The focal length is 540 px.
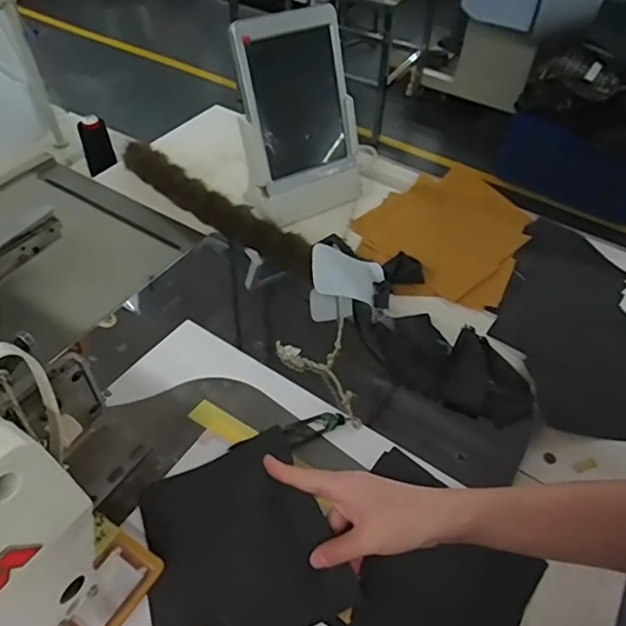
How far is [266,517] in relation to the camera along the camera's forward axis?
443 mm

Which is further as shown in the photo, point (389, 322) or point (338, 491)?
point (389, 322)

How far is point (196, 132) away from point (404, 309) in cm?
49.2

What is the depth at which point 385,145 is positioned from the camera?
269.0 cm

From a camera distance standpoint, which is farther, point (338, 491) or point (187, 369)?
point (187, 369)

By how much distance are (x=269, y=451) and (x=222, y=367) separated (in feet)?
0.421

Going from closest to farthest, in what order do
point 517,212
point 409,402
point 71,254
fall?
point 409,402
point 71,254
point 517,212

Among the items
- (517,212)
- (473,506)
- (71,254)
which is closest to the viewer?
(473,506)

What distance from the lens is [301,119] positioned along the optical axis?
80.7cm

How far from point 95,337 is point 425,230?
0.448 metres

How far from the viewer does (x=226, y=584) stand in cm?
42.2

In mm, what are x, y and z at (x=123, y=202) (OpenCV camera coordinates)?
(-268, -156, 768)

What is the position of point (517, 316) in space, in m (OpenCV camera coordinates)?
(0.252, 0.004, 0.666)

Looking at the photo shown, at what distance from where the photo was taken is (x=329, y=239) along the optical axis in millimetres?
694

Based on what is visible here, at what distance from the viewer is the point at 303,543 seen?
0.433 meters

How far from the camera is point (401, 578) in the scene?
1.378 ft

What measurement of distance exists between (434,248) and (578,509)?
42.3 centimetres

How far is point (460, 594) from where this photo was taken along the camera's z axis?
41.4 centimetres

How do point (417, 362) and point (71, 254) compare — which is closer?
point (417, 362)

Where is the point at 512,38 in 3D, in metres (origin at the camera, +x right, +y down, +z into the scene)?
(0.876, -1.204, 2.401)

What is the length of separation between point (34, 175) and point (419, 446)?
66.7 cm

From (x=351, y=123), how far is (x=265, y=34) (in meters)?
0.167

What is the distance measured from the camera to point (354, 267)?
679mm
